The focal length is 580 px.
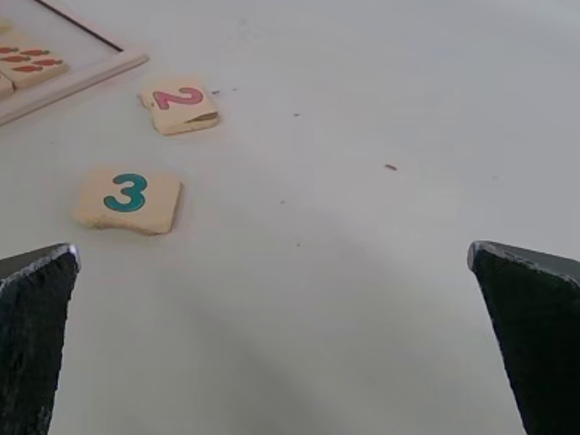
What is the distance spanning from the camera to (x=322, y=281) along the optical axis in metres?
0.194

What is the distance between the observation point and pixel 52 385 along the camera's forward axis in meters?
0.085

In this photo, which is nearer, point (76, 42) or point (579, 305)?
point (579, 305)

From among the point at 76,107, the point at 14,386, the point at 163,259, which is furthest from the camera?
the point at 76,107

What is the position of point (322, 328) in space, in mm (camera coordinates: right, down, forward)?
(10, 34, 180)

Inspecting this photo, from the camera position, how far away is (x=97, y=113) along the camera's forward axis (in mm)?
244

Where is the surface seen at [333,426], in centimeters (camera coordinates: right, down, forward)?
(1.1, 5.6, 15.7)

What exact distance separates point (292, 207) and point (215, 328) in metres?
0.062

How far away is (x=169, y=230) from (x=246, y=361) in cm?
5.7

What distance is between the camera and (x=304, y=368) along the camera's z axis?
6.65 inches

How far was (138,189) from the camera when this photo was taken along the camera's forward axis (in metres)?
0.210

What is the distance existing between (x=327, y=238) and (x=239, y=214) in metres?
0.032

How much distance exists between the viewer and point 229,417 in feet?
0.506

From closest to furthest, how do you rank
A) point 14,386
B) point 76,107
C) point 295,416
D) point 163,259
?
point 14,386
point 295,416
point 163,259
point 76,107

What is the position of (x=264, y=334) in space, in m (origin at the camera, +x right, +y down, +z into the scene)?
(-0.008, 0.035, 0.176)

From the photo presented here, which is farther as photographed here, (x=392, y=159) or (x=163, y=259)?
(x=392, y=159)

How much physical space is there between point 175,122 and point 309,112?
61 millimetres

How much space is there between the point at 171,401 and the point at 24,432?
85 millimetres

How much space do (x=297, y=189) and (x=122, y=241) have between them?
70 mm

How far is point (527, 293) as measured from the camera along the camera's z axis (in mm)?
89

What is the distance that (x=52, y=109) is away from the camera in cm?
24.1

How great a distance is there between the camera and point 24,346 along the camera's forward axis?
7.4 centimetres

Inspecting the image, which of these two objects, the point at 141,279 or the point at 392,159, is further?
the point at 392,159
